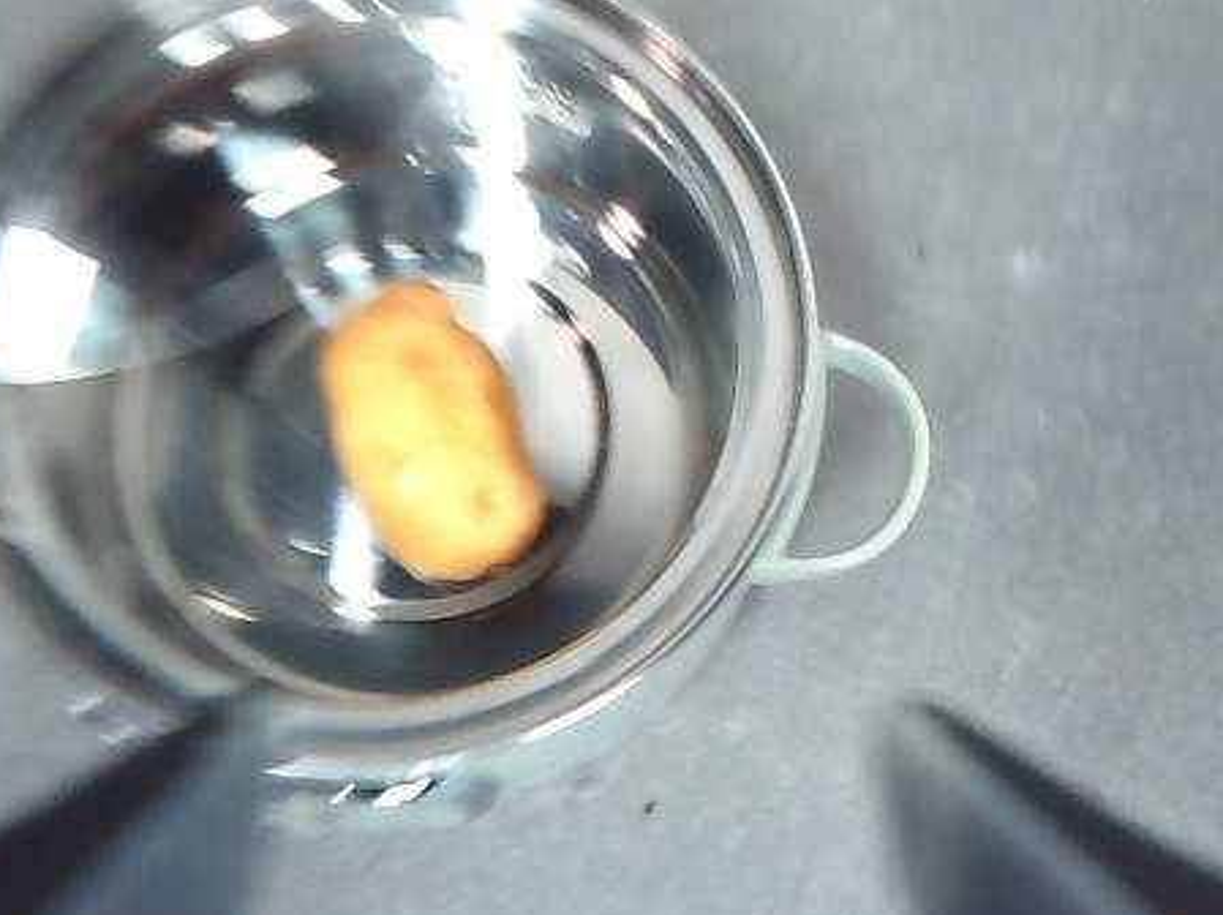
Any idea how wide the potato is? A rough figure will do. 54 mm
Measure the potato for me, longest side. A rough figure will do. 91 mm
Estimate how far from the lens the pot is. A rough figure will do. 326 mm
